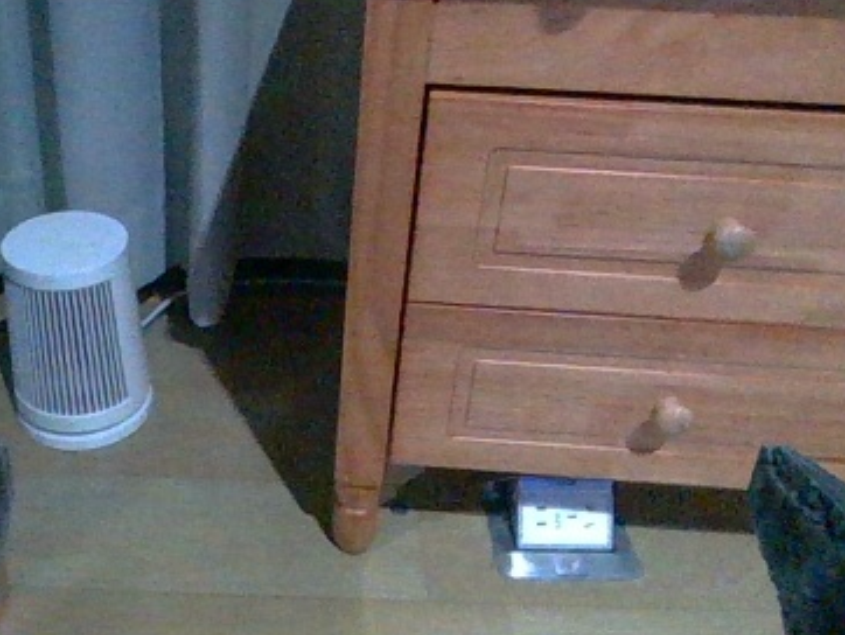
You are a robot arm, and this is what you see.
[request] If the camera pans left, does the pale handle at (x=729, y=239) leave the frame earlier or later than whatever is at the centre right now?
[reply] earlier
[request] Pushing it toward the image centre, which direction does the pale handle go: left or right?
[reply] left
